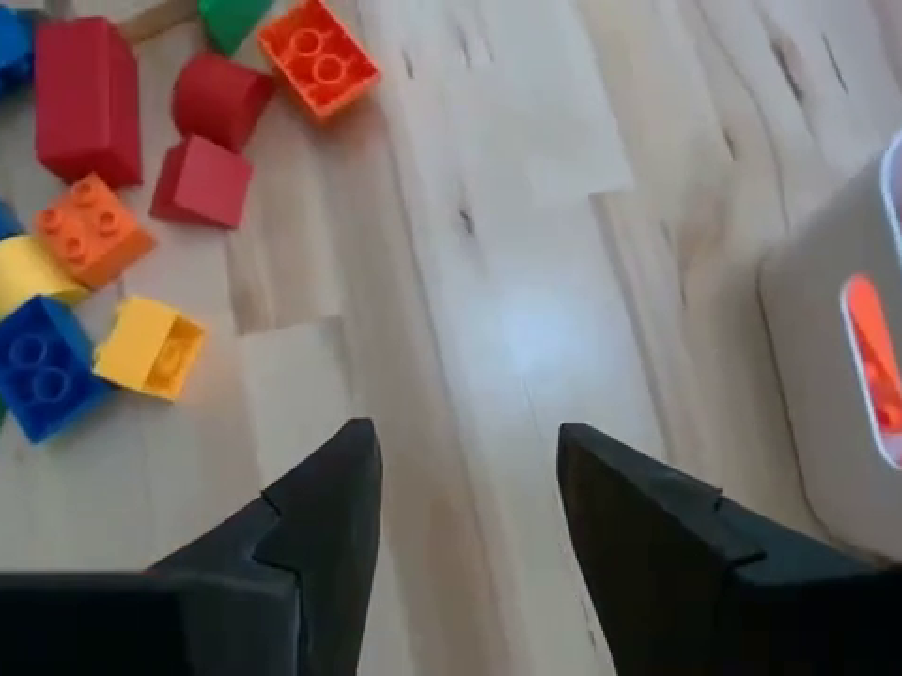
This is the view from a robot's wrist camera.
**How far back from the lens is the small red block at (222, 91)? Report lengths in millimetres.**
It's 249 mm away.

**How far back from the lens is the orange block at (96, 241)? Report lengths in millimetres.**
It's 238 mm away.

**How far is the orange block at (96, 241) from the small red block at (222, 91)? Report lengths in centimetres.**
About 7.9 cm.

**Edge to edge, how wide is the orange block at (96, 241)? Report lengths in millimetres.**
It's about 31 mm across.

